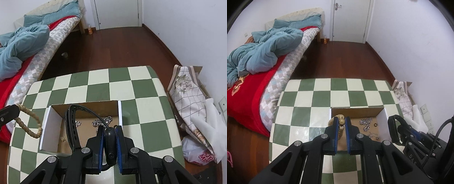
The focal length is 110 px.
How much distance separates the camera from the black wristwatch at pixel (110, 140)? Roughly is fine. 9 centimeters.
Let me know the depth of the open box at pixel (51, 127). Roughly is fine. 24 centimeters.
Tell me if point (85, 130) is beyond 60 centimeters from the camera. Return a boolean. False
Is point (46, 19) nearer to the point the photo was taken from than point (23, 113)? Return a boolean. False
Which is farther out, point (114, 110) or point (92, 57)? Point (92, 57).
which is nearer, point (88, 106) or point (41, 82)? Point (88, 106).
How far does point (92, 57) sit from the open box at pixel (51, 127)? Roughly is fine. 122 centimeters.
